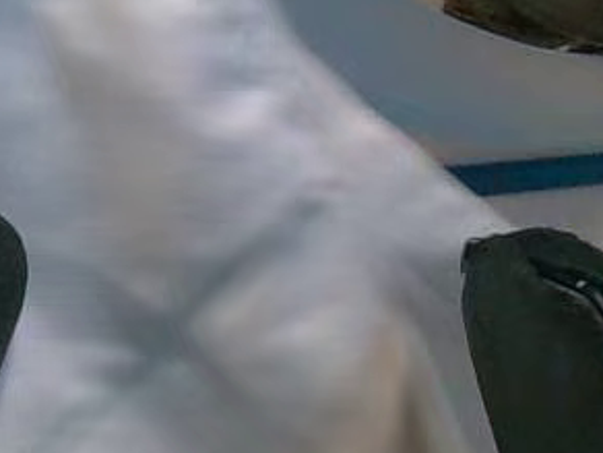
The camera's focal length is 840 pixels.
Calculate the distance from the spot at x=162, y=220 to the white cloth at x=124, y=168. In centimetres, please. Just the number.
0.9
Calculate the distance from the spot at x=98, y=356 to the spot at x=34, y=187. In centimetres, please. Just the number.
2.5
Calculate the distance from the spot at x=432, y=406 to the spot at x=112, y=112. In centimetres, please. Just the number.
5.8
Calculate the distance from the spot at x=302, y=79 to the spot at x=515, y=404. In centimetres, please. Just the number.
4.8
